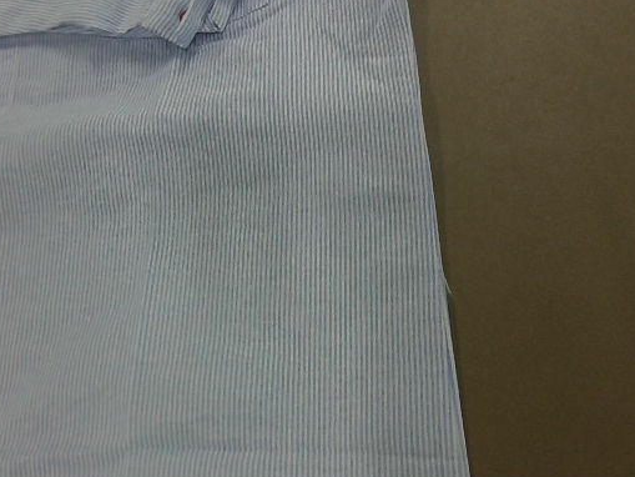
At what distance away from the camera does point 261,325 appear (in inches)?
11.45

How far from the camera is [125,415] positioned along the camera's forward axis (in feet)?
0.955

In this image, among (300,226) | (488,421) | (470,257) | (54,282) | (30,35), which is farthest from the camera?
(30,35)

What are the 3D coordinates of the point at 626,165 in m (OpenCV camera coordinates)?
(0.150, -0.035, 0.276)

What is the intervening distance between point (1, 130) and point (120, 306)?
0.139 metres

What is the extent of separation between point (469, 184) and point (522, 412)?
11.0 centimetres

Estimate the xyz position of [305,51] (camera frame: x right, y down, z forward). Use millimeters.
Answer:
(-7, -107, 327)

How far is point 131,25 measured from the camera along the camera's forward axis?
34.5cm

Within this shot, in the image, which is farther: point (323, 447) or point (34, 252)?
point (34, 252)

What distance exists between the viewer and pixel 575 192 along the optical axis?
277 millimetres

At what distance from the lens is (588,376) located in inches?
10.03

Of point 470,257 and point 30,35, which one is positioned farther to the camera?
point 30,35

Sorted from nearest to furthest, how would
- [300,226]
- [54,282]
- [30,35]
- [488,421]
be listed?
[488,421] → [300,226] → [54,282] → [30,35]

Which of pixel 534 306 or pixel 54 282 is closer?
pixel 534 306

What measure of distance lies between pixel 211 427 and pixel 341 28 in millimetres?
226

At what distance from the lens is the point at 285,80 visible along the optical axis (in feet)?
1.055

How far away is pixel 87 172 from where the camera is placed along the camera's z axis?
0.329 metres

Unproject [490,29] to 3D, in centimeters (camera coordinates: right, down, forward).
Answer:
(9.5, -11.5, 31.1)

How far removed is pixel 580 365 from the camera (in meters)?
0.257

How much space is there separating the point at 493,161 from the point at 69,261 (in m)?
0.235

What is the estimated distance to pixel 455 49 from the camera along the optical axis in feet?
1.024

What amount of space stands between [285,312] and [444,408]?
88 millimetres

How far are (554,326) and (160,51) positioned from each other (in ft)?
0.891
